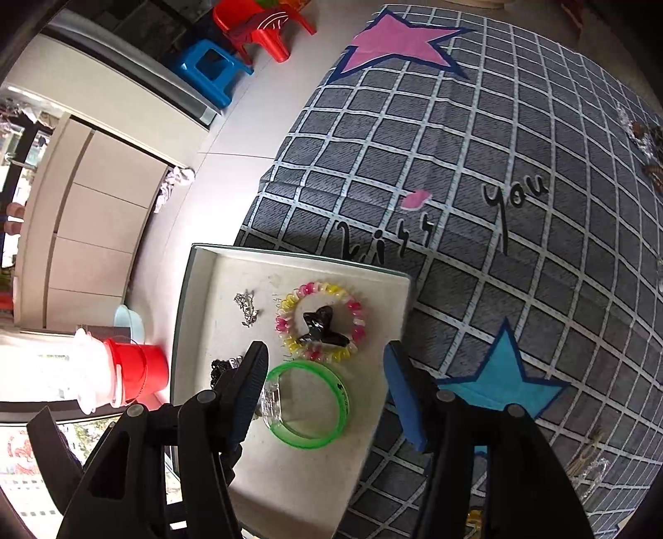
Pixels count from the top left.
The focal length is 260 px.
Q1. Please compute the straight-line distance between the spot at (153, 242) and the spot at (223, 358).
A. 143.0 cm
B. 225.3 cm
A1. A

Q2. Depth to the spot at (294, 406), please.
A. 34.2 cm
B. 19.8 cm
A2. B

Q3. Quick one: depth of the spot at (153, 242)?
A. 127.6 cm
B. 45.5 cm
C. 64.2 cm
D. 90.5 cm
A3. A

Q4. The spot at (414, 456) — depth?
A. 7.7 cm
B. 11.1 cm
C. 16.0 cm
D. 23.0 cm
A4. C

Q5. what depth is the spot at (149, 248) at
A. 269.1 cm
B. 129.1 cm
A5. B

